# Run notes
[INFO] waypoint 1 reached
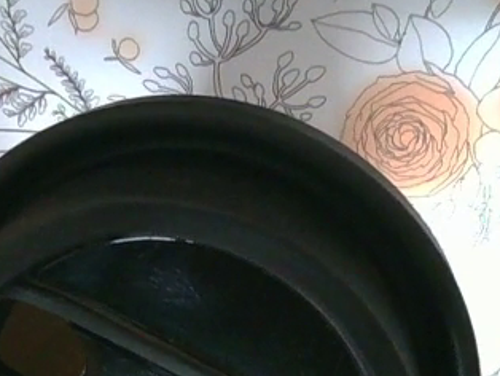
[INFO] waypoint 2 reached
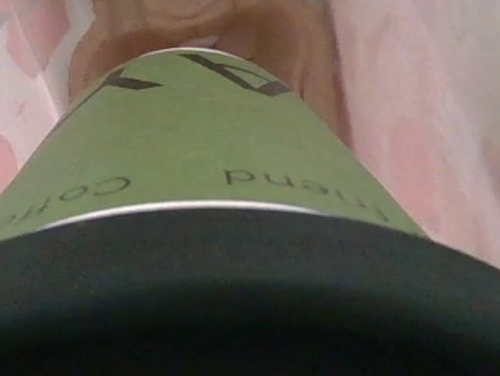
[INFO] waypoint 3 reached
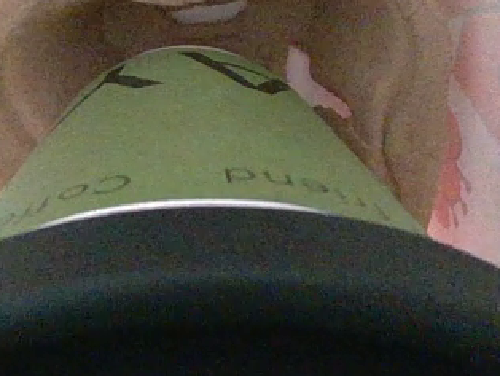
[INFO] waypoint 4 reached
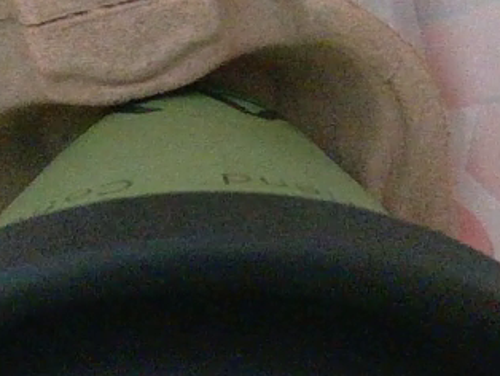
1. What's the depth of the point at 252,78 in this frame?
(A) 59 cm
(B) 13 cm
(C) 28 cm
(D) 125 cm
B
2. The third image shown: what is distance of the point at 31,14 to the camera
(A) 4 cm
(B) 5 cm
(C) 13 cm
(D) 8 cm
C
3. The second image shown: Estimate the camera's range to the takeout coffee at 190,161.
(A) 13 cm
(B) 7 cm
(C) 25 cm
B
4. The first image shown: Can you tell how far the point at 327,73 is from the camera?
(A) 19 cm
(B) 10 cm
A
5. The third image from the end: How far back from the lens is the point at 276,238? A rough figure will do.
6 cm
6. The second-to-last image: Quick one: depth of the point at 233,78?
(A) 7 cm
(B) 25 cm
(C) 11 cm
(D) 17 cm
C
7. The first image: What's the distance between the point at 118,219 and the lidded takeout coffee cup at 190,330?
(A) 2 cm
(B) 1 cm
A
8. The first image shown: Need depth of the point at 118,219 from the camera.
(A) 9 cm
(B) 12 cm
A
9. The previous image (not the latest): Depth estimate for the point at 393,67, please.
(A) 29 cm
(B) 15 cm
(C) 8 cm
B
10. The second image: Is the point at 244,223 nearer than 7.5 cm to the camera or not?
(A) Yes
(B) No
A
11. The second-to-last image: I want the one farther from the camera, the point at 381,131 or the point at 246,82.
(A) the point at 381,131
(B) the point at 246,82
A
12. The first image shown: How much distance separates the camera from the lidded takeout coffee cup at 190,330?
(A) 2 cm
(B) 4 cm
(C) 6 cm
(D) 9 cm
D
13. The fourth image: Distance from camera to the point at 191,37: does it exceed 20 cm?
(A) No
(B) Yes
A
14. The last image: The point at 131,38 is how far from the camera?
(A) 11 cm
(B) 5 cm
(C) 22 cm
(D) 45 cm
A
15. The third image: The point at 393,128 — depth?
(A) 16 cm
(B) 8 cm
A
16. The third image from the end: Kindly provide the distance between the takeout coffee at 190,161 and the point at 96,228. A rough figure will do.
2 cm
